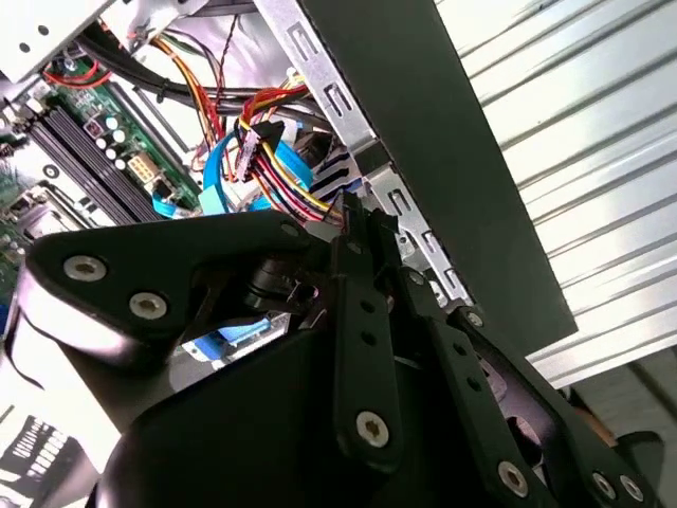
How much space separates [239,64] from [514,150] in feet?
0.74

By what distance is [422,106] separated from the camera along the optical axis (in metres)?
0.15

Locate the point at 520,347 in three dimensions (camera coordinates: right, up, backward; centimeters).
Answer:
(9.2, -4.8, -20.9)

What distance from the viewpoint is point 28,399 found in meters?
0.08

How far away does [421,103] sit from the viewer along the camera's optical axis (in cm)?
15.1

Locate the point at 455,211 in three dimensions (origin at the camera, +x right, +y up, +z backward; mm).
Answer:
(49, 17, -173)

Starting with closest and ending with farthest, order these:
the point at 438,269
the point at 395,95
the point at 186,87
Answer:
the point at 395,95 → the point at 438,269 → the point at 186,87

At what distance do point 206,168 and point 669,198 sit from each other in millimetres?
396

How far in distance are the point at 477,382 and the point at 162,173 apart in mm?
308

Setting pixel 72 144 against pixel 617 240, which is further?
pixel 617 240

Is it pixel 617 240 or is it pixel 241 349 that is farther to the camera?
pixel 617 240

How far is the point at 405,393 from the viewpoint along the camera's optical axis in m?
0.08

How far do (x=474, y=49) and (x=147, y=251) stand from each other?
300 millimetres

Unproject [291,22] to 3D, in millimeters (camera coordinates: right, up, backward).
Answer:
(-15, 78, -141)

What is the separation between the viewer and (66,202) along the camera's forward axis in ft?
1.11

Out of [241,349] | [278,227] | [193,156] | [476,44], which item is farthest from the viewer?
[193,156]

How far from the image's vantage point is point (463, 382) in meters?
0.08

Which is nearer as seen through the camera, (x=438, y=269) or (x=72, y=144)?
(x=438, y=269)

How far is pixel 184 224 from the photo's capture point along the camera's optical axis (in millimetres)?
92

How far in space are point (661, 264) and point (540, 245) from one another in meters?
0.31

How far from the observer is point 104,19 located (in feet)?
0.78

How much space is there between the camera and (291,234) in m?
0.11

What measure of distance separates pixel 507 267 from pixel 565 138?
0.21 m
